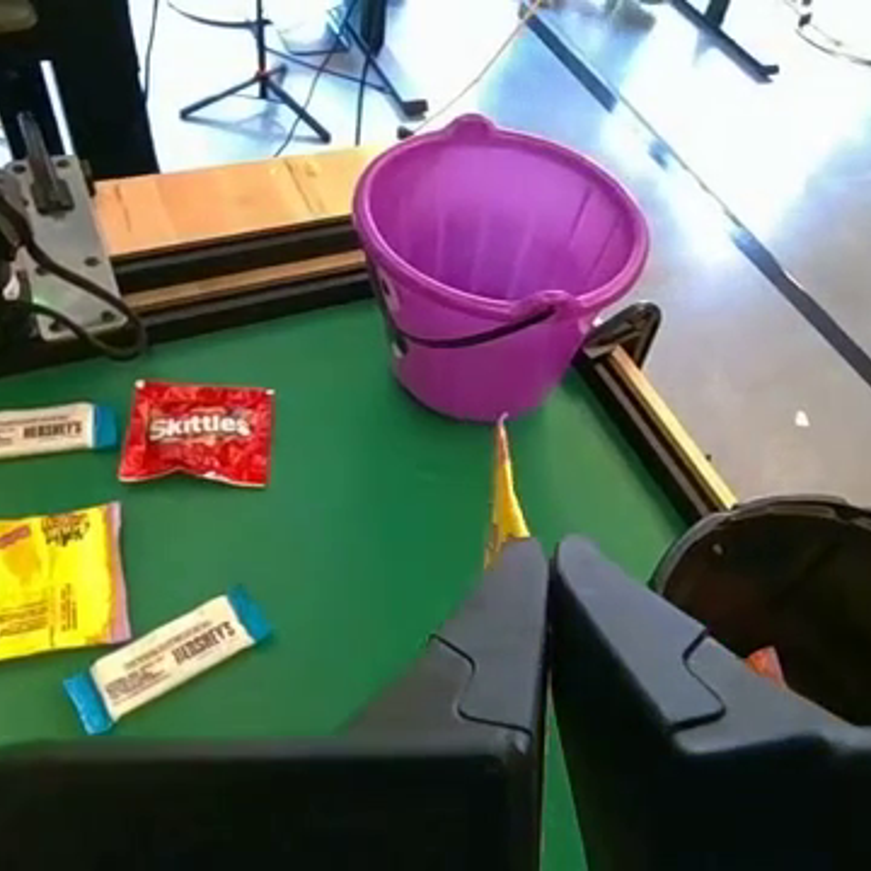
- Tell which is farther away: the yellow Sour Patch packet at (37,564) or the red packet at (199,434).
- The red packet
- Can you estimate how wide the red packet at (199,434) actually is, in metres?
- 0.081 m
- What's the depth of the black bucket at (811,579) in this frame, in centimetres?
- 38.1 cm
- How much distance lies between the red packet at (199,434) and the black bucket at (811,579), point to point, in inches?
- 13.7 in
